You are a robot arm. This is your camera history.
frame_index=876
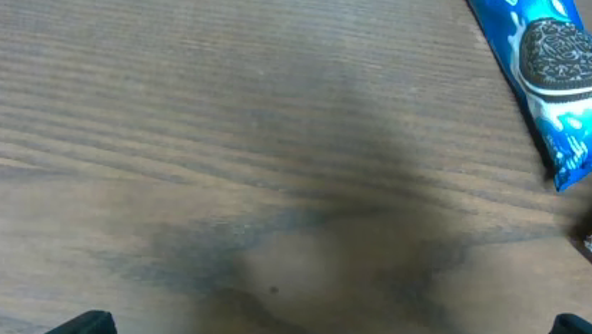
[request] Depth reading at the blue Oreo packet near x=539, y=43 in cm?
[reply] 20.4 cm
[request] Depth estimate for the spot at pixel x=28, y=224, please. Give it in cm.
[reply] 20.7 cm
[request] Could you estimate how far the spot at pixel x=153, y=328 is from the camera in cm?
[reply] 18.8 cm
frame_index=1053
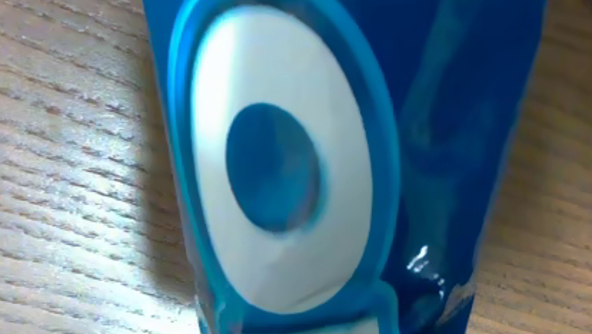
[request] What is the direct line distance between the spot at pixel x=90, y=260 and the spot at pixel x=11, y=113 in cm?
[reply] 3.0 cm
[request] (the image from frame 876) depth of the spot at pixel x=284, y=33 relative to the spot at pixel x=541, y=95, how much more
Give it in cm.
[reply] 4.8 cm
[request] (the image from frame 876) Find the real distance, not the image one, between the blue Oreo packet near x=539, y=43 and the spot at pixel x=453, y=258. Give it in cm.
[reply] 10.5 cm
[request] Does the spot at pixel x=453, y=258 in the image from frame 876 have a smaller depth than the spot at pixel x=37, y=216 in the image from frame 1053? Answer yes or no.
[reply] No
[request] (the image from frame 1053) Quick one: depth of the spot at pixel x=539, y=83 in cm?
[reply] 8.3 cm
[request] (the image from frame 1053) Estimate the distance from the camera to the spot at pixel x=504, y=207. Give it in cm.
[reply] 9.1 cm
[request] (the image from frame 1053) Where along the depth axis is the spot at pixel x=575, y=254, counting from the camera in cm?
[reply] 9.6 cm
